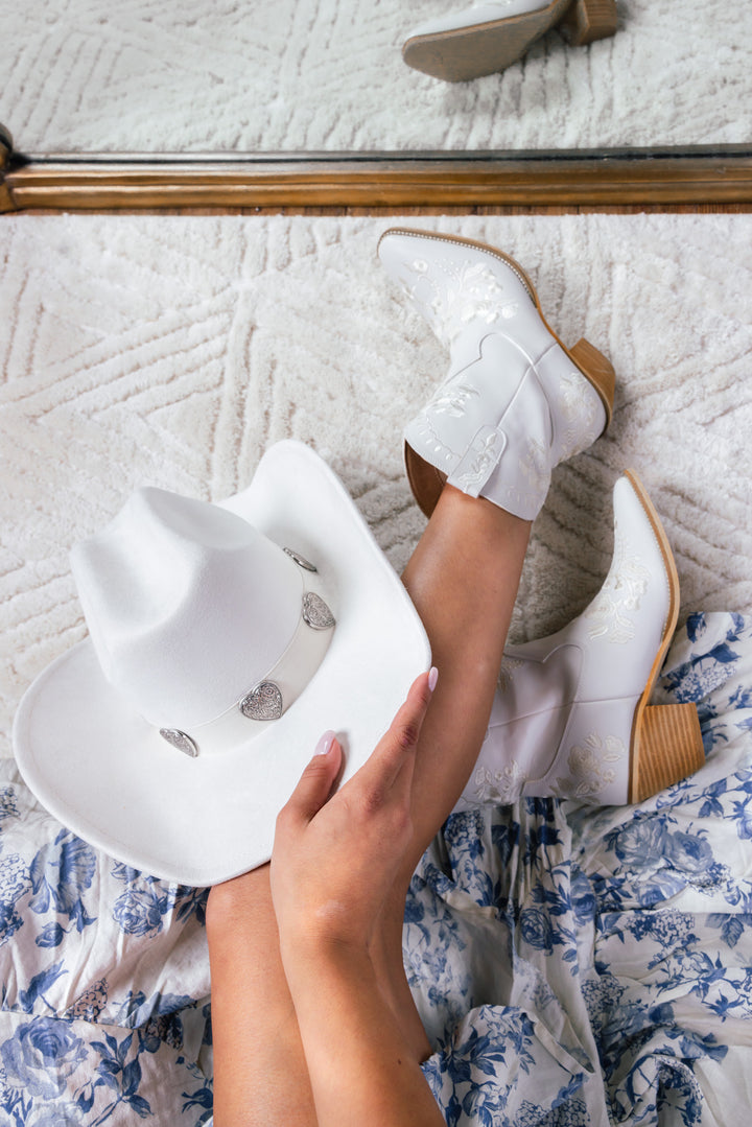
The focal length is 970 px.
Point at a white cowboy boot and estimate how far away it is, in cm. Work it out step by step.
Pixel: (596, 688)
Edge pixels: (542, 797), (657, 516)
Size in the image = sqrt((657 - 542)**2 + (797 - 516)**2) = 304 px
True size ~ 25.4 cm
Distance from the camera = focal length * true size / size in the image = 970 * 25.4 / 304 = 81.0 cm
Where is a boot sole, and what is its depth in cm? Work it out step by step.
Pixel: (661, 723)
Edge pixels: (632, 470), (663, 788)
Size in the image = sqrt((663 - 632)**2 + (788 - 470)**2) = 320 px
True size ~ 25.8 cm
Distance from the camera = focal length * true size / size in the image = 970 * 25.8 / 320 = 78.2 cm
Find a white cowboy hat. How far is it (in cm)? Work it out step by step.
Pixel: (216, 668)
Edge pixels: (85, 838), (349, 499)
Size in the image = sqrt((349 - 85)**2 + (838 - 499)**2) = 430 px
True size ~ 31.7 cm
Distance from the camera = focal length * true size / size in the image = 970 * 31.7 / 430 = 71.5 cm
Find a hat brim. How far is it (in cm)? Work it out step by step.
Pixel: (257, 772)
Edge pixels: (88, 840), (382, 556)
Size in the image = sqrt((382 - 88)**2 + (840 - 556)**2) = 409 px
True size ~ 30.9 cm
Distance from the camera = focal length * true size / size in the image = 970 * 30.9 / 409 = 73.3 cm
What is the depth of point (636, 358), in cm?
95.3
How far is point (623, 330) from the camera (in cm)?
95.9
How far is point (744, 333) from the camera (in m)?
0.936
